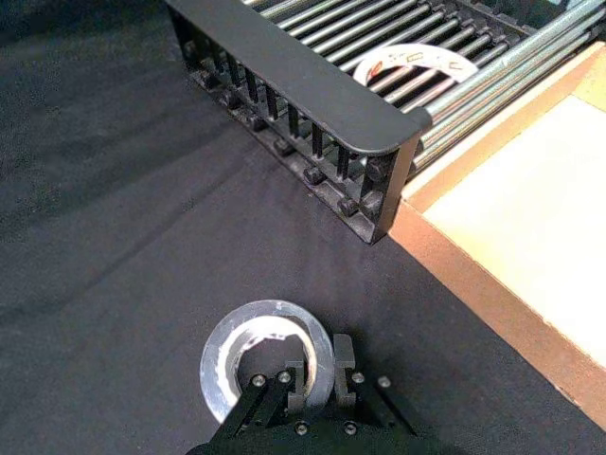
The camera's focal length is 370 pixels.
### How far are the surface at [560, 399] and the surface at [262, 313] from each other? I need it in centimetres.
14.7 cm

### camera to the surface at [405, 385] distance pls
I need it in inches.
7.1 in

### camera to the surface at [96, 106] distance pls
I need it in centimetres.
29.7 cm

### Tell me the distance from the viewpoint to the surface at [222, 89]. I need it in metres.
0.291 m

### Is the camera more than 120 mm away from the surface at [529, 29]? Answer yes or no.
Yes

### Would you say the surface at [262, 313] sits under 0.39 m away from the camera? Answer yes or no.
Yes

